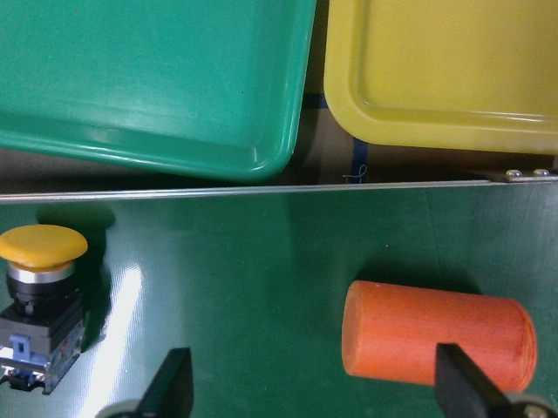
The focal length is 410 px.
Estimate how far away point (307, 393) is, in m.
0.225
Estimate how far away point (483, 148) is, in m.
0.240
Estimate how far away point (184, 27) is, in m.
0.255
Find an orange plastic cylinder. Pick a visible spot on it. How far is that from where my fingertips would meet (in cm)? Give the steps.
Where the fingertips would meet: pixel (310, 354), depth ≈ 16.0 cm
Orange plastic cylinder: pixel (396, 324), depth ≈ 19.4 cm
Forward = object depth − fingertip depth = 19.4 − 16.0 = 3.4 cm
Right of the fingertips ≈ 4.3 cm
Down from the fingertips ≈ -0.2 cm
Total distance = √(forward² + right² + down²) = √(3.4² + 4.3² + (-0.2)²) = 5.5 cm
